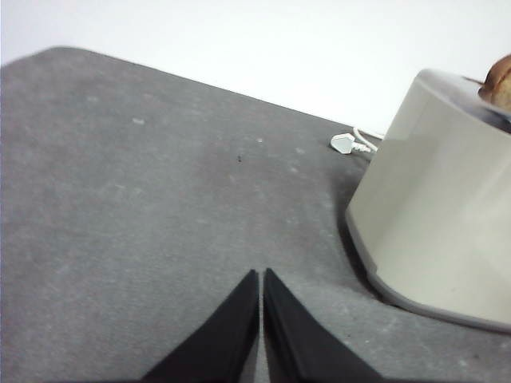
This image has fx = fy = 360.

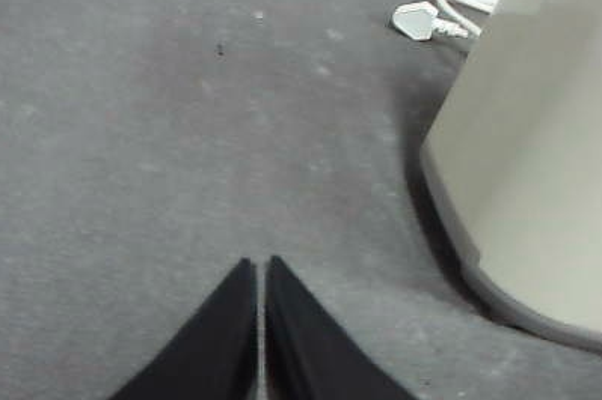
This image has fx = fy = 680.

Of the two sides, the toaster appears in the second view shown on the right.
